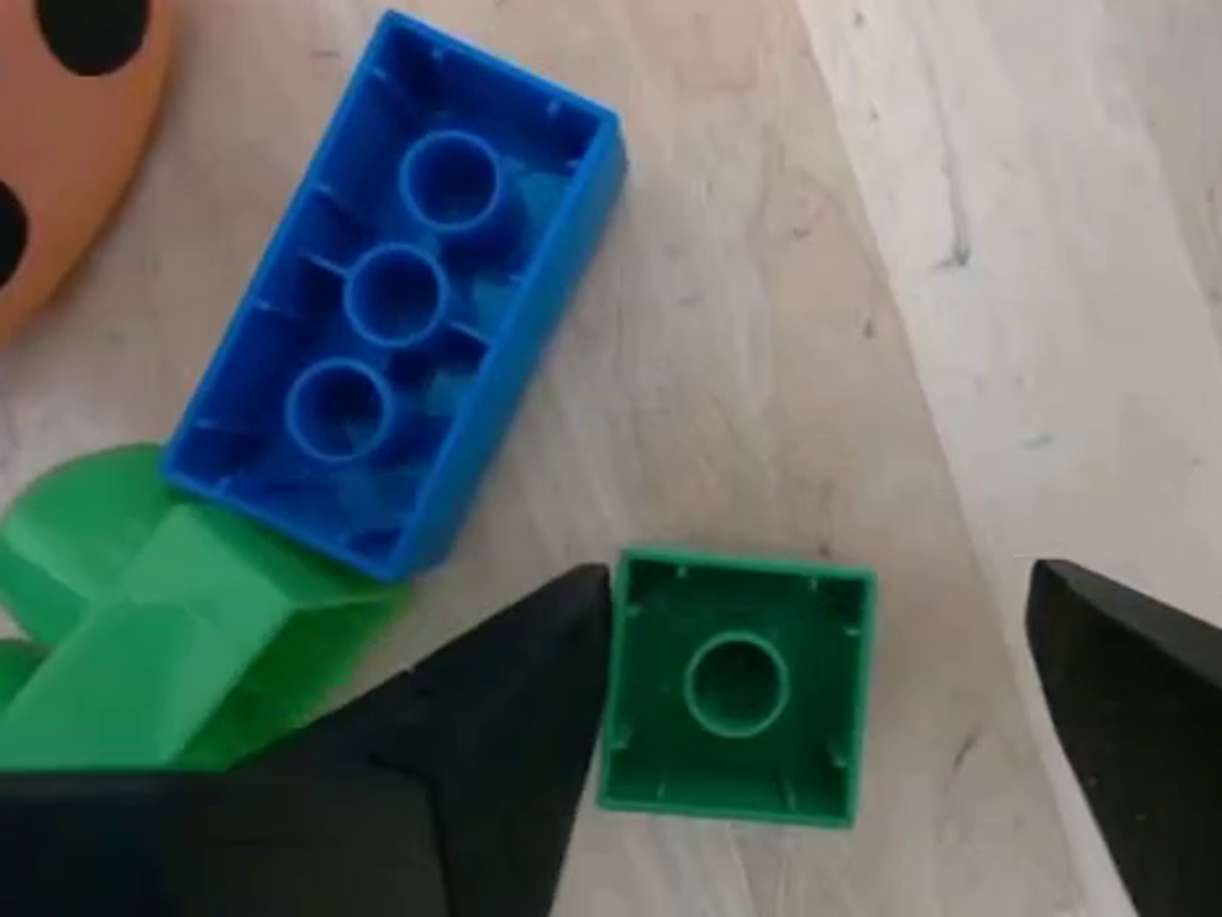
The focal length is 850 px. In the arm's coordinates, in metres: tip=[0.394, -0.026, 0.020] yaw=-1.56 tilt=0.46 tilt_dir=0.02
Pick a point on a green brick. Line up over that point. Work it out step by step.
Green brick: pixel (787, 613)
Where the gripper would land: (813, 590)
Gap right in the picture ≈ -0.003 m
Gap up in the picture ≈ -0.003 m
Picture right, in the arm's axes = (cos(yaw), sin(yaw)) = (cos(-1.56), sin(-1.56)) = (0.011, -1.000)
Picture up, in the arm's axes = (-sin(yaw), cos(yaw)) = (1.000, 0.011)
Move = gap right × picture right + gap up × picture up = -0.003 × (0.011, -1.000) + (-0.003) × (1.000, 0.011) = (-0.003, 0.003) m
New position = tip + move = (0.394, -0.026) + (-0.003, 0.003) = (0.391, -0.023) m
Length of the move = √((-0.003)² + 0.003²) = 0.004 m
Lined up to begin with (within 0.02 m)? 0.004 < 0.02, so yes
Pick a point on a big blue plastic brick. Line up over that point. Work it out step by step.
Big blue plastic brick: pixel (337, 440)
Where the gripper would land: (813, 590)
Gap right in the picture ≈ -0.061 m
Gap up in the picture ≈ 0.020 m
Picture right, in the arm's axes = (cos(yaw), sin(yaw)) = (cos(-1.56), sin(-1.56)) = (0.011, -1.000)
Picture up, in the arm's axes = (-sin(yaw), cos(yaw)) = (1.000, 0.011)
Move = gap right × picture right + gap up × picture up = -0.061 × (0.011, -1.000) + 0.020 × (1.000, 0.011) = (0.019, 0.061) m
New position = tip + move = (0.394, -0.026) + (0.019, 0.061) = (0.413, 0.035) m
Length of the move = √(0.019² + 0.061²) = 0.064 m
Lined up to begin with (within 0.02 m)? 0.064 ≥ 0.02, so no
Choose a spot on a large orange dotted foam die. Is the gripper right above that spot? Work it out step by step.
Large orange dotted foam die: pixel (27, 48)
Where the gripper would land: (813, 590)
Gap right in the picture ≈ -0.091 m
Gap up in the picture ≈ 0.063 m
Picture right, in the arm's axes = (cos(yaw), sin(yaw)) = (cos(-1.56), sin(-1.56)) = (0.011, -1.000)
Picture up, in the arm's axes = (-sin(yaw), cos(yaw)) = (1.000, 0.011)
Move = gap right × picture right + gap up × picture up = -0.091 × (0.011, -1.000) + 0.063 × (1.000, 0.011) = (0.062, 0.092) m
New position = tip + move = (0.394, -0.026) + (0.062, 0.092) = (0.456, 0.066) m
Length of the move = √(0.062² + 0.092²) = 0.111 m
Lined up (within 0.02 m)? 0.111 ≥ 0.02, so no
